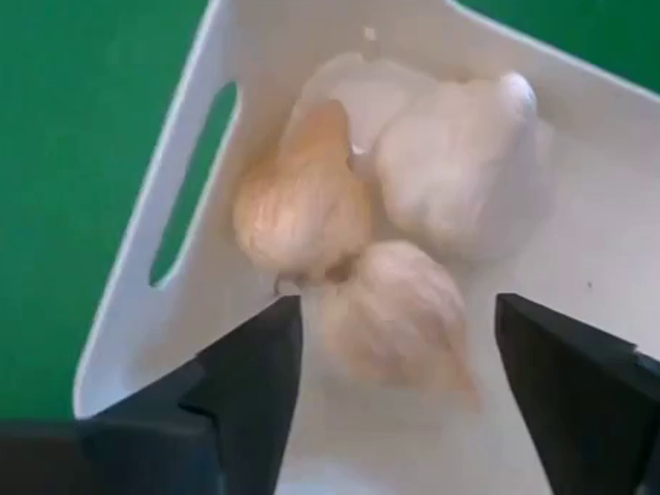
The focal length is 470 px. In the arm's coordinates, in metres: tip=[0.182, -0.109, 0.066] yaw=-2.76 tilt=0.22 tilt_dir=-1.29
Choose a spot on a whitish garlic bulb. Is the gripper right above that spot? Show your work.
Whitish garlic bulb: at (392, 312)
Spot straight below the gripper: (386, 294)
Offset right in the image: about 0.002 m
Offset up in the image: about -0.005 m
Image right, in the arm's axes = (cos(yaw), sin(yaw)) = (cos(-2.76), sin(-2.76)) = (-0.928, -0.372)
Image up, in the arm's axes = (-sin(yaw), cos(yaw)) = (0.372, -0.928)
Move = offset right * image right + offset up * image up = 0.002 * (-0.928, -0.372) + (-0.005) * (0.372, -0.928) = (-0.004, 0.004) m
New position = tip + move = (0.182, -0.109) + (-0.004, 0.004) = (0.178, -0.105) m
Distance to move = sqrt((-0.004)^2 + 0.004^2) = 0.006 m
Lined up (within 0.02 m)? 0.006 < 0.02, so yes
